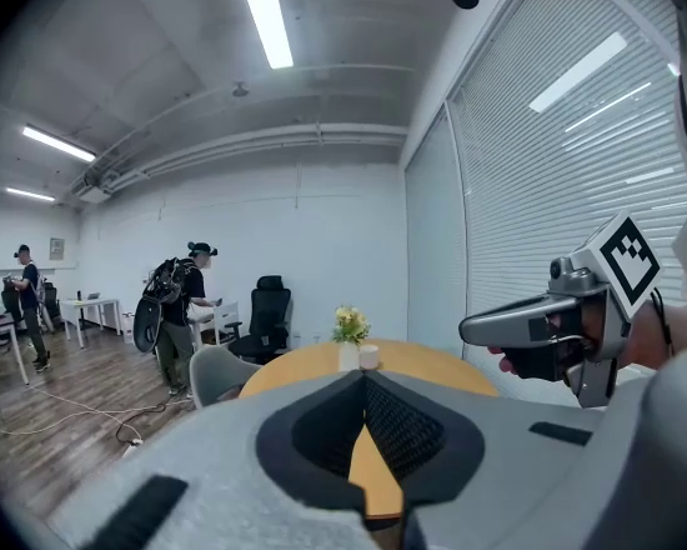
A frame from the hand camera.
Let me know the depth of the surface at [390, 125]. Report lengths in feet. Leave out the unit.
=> 5.7
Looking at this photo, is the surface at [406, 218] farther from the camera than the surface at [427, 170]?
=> Yes.
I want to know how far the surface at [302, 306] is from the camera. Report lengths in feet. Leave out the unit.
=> 7.8
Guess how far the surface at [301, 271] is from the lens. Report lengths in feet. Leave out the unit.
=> 7.7
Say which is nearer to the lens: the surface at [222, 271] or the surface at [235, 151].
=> surface at [235, 151]
